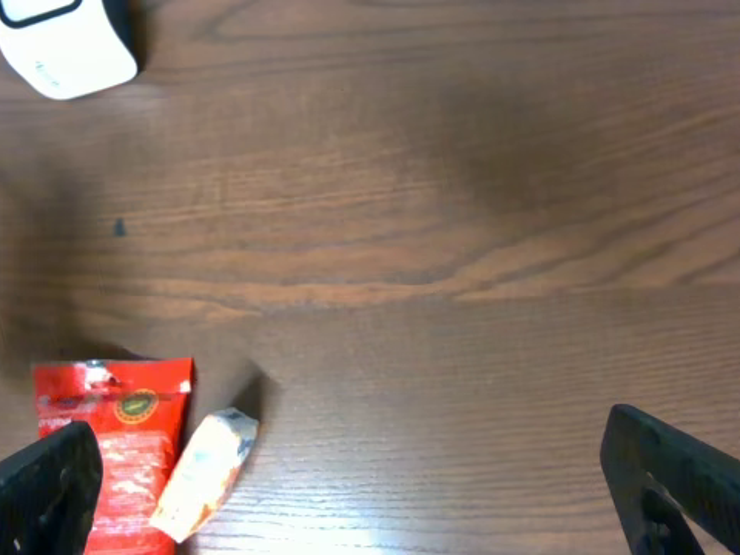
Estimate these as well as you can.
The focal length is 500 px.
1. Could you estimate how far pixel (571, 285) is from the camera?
Roughly 0.348 m.
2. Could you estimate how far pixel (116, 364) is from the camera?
Roughly 0.350 m.
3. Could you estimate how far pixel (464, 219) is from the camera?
Roughly 0.363 m.
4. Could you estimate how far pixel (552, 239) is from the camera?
Roughly 0.355 m.
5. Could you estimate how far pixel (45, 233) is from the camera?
Roughly 0.393 m.
